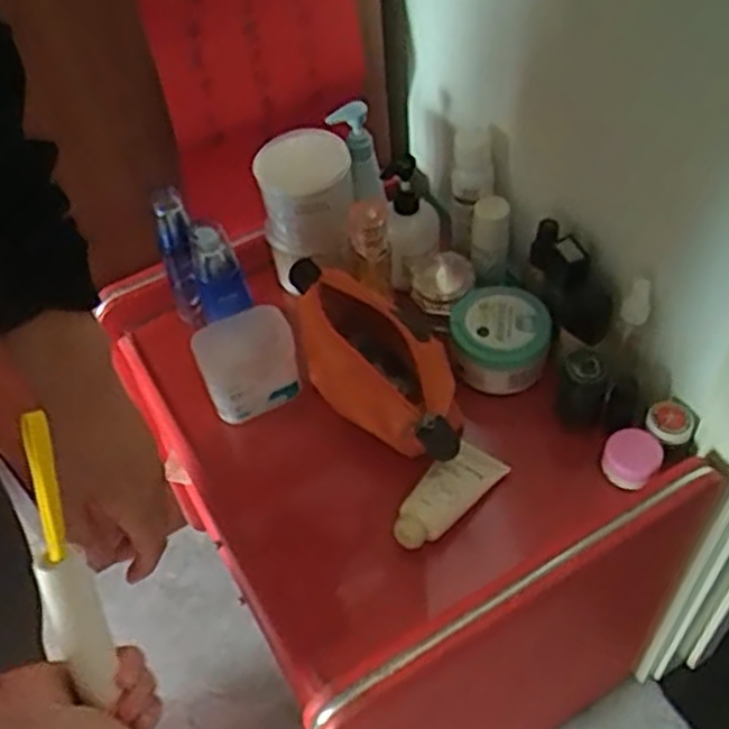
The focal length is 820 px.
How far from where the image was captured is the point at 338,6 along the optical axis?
77.1 centimetres

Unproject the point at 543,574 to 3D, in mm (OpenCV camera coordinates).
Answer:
(140, 165, 643)

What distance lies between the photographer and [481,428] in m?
0.835

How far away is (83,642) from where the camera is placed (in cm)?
37.1

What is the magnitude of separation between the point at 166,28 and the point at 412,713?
2.262 ft

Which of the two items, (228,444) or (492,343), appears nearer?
(492,343)

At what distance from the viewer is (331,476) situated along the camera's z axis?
148.6 cm

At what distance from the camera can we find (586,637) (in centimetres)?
86.5

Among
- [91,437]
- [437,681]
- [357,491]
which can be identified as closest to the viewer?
[91,437]

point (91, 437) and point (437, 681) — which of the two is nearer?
point (91, 437)

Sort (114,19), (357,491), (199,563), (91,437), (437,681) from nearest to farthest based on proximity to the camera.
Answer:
(91,437) < (114,19) < (437,681) < (199,563) < (357,491)

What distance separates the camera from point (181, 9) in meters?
0.749

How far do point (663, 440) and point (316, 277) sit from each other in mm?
343

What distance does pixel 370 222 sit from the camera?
752mm

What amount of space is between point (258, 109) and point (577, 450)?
0.450 meters

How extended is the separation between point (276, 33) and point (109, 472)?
1.565 feet

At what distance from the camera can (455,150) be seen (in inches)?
31.13

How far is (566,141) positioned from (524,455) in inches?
15.09

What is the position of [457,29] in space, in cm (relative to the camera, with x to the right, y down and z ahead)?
(9.0, -32.6, 79.8)

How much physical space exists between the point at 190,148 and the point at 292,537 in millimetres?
904

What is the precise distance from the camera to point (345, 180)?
2.671 feet

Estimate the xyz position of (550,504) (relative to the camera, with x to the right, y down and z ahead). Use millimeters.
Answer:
(194, 146, 860)
